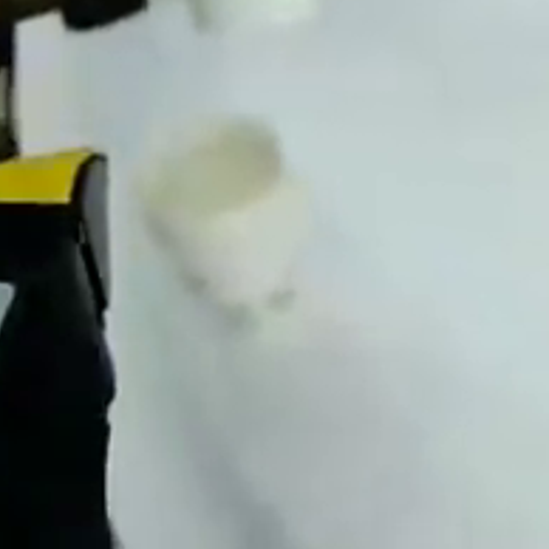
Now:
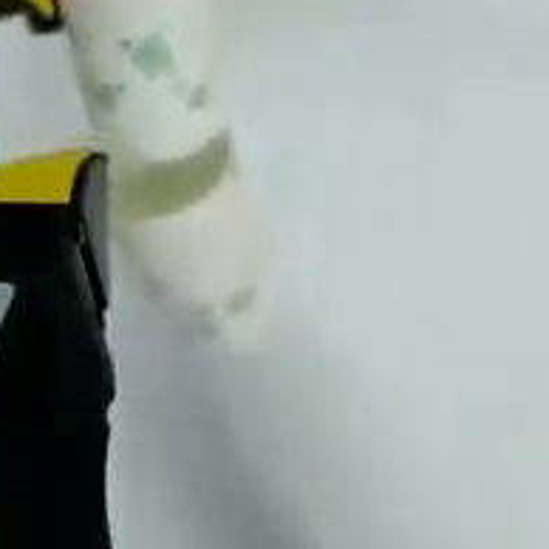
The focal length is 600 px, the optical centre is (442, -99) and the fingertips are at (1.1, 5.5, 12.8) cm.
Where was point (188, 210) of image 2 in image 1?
[240, 212]
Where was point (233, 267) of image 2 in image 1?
[275, 264]
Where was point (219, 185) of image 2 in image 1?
[268, 182]
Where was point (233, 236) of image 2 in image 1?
[278, 234]
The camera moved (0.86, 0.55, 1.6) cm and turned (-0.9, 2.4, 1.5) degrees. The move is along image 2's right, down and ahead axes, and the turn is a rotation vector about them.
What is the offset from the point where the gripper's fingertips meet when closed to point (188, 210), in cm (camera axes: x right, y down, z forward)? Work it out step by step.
Same point in image 1: (240, 212)
Lens distortion: too large to triangulate
Depth ~ 19.5 cm
Right of the camera ~ -9.9 cm
Down from the camera ~ 12.0 cm
From the fingertips = (right, down, depth) - fingertips = (-9.9, 12.0, 19.5) - (1.1, 5.5, 12.8) = (-11.0, 6.5, 6.7) cm
Would the fingertips close on that exact spot? no
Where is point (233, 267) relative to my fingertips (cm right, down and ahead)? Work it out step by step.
Same point in image 1: (275, 264)
Lens distortion: too large to triangulate
Depth ~ 21.6 cm
Right of the camera ~ -9.2 cm
Down from the camera ~ 16.1 cm
From the fingertips = (right, down, depth) - fingertips = (-9.2, 16.1, 21.6) - (1.1, 5.5, 12.8) = (-10.3, 10.6, 8.8) cm
Would the fingertips close on that exact spot? no
